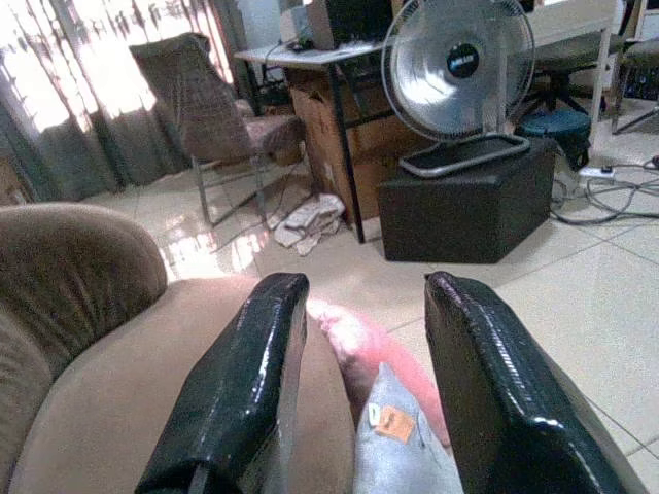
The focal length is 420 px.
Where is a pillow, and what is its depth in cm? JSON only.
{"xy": [402, 458], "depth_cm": 50.0}
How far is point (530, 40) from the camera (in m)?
1.145
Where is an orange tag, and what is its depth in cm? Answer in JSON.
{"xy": [396, 424], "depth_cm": 54.5}
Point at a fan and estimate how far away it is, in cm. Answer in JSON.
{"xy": [456, 56], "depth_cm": 113.5}
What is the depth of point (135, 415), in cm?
60.7
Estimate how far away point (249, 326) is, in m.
0.071
